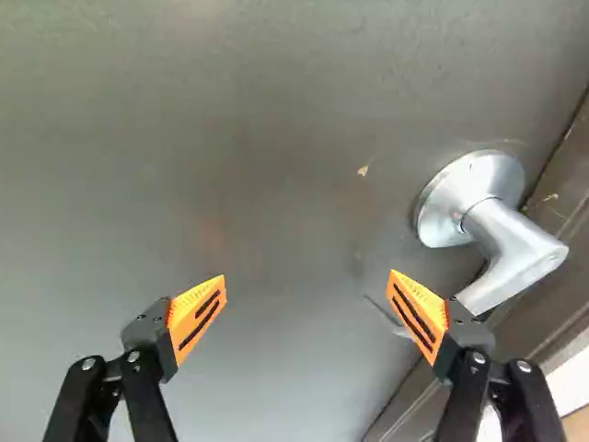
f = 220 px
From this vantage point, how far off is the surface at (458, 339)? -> 11.1 cm
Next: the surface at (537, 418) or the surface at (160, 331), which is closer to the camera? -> The surface at (537, 418)
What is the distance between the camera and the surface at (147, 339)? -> 10.8 cm
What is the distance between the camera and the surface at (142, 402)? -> 8.5 cm
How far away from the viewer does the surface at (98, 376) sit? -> 9.6 cm
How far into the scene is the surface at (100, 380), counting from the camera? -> 9.7 cm
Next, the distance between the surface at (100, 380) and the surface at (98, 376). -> 0.3 cm
